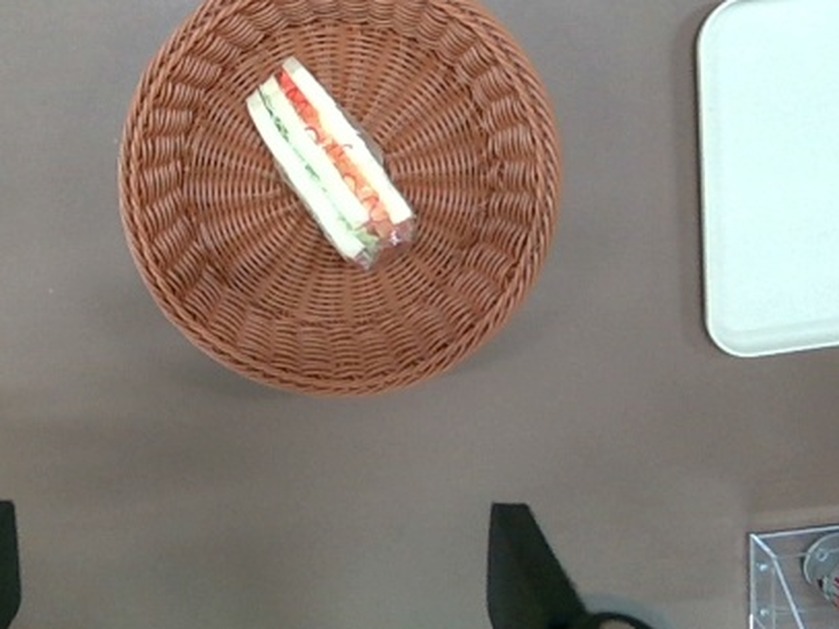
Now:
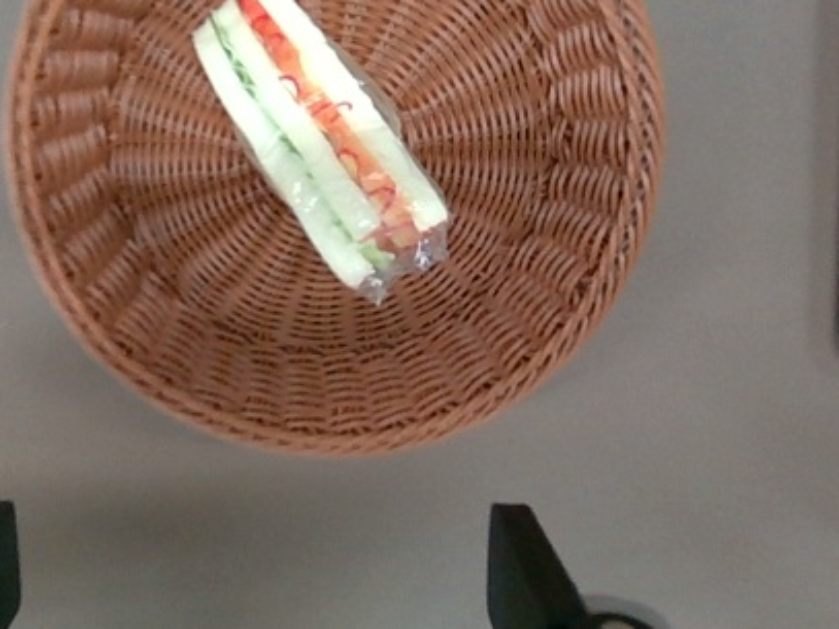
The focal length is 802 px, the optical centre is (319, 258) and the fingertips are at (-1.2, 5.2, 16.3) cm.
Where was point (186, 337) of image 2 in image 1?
[232, 311]
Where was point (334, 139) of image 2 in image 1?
[340, 167]
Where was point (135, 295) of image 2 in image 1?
[198, 280]
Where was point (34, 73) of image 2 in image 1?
[142, 123]
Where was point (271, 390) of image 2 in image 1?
[291, 350]
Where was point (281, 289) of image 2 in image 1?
[300, 279]
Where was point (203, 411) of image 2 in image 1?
[244, 361]
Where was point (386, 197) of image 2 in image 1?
[373, 202]
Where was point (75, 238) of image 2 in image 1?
[160, 236]
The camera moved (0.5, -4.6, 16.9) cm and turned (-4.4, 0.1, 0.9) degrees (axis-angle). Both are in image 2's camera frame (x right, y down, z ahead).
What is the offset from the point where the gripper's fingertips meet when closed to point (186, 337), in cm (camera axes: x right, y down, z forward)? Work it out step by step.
In image 1: (232, 311)
Lens distortion: small
Without the rotation = (232, 311) rotated by (4.4, -0.1, -0.9) degrees = (231, 251)
Shift in y = 251 − 337 = -86 px
Pixels from centre = 251 − 258 = -7 px
Depth = (focal length × move down − pixels from centre × move ahead) / shift = (802 × (-4.6) − (-7) × 16.9) / (-86) = (-3689.2 − (-118.3)) / (-86) = -3570.9 / (-86) = 41.5 cm
Right of the camera = (x − centre x) × depth / focal length = (186 − 319) × 41.5 / 802 = -6.9 cm
Down from the camera = (y − centre y) × depth / focal length = (337 − 258) × 41.5 / 802 = 4.1 cm
From the fingertips = (right, down, depth) − fingertips = (-6.9, 4.1, 41.5) − (-1.2, 5.2, 16.3) = (-5.7, -1.1, 25.2) cm
Between the fingers? no
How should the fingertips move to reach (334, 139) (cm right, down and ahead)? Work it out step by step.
In image 1: (340, 167)
Lens distortion: small
Without the rotation = (340, 167) rotated by (4.4, -0.1, -0.9) degrees = (337, 104)
Shift in y = 104 − 139 = -35 px
Pixels from centre = 104 − 258 = -154 px
Depth = (focal length × move down − pixels from centre × move ahead) / shift = (802 × (-4.6) − (-154) × 16.9) / (-35) = (-3689.2 − (-2602.6)) / (-35) = -1086.6 / (-35) = 31.0 cm
Right of the camera = (x − centre x) × depth / focal length = (334 − 319) × 31.0 / 802 = 0.6 cm
Down from the camera = (y − centre y) × depth / focal length = (139 − 258) × 31.0 / 802 = -4.6 cm
From the fingertips = (right, down, depth) − fingertips = (0.6, -4.6, 31.0) − (-1.2, 5.2, 16.3) = (1.8, -9.8, 14.7) cm
Between the fingers? no
